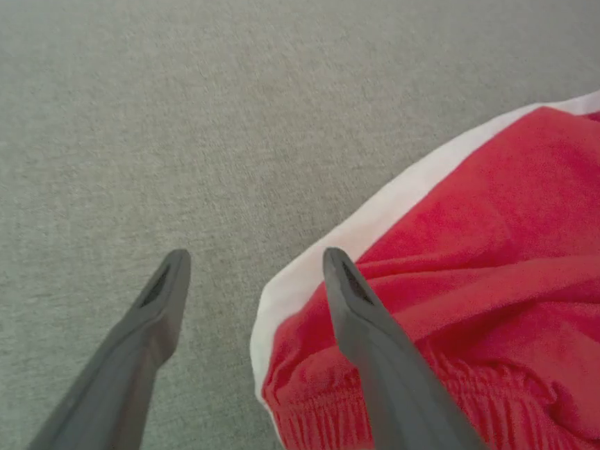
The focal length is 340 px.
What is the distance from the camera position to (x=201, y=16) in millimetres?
232

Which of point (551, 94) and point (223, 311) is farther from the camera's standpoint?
point (551, 94)

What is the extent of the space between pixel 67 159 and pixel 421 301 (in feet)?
0.561

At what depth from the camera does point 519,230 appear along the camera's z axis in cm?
17.0

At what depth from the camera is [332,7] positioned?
0.265 metres

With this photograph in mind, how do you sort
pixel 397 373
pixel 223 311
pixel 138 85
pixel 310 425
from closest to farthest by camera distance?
pixel 397 373, pixel 310 425, pixel 223 311, pixel 138 85

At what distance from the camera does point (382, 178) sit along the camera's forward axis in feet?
0.616

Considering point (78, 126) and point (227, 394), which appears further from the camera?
point (78, 126)

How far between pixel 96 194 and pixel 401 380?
0.481 ft

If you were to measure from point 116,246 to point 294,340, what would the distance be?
3.34 inches

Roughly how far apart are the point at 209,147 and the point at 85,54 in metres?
0.103

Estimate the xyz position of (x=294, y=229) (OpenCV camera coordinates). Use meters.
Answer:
(-0.003, 0.002, 0.163)

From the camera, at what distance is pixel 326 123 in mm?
199

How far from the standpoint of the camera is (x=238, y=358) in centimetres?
13.2

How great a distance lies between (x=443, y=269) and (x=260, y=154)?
0.104 m

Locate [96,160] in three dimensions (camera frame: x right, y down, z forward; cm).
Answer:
(-9.8, -3.1, 15.7)

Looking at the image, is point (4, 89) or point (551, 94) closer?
point (4, 89)

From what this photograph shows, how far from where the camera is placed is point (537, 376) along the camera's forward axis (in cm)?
11.9

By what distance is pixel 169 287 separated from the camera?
0.092m

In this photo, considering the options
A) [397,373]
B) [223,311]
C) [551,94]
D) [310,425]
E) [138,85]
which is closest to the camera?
[397,373]

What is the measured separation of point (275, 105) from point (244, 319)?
12.4 centimetres

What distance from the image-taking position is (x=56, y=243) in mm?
135

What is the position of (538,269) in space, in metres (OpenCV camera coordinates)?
(0.093, 0.017, 0.138)
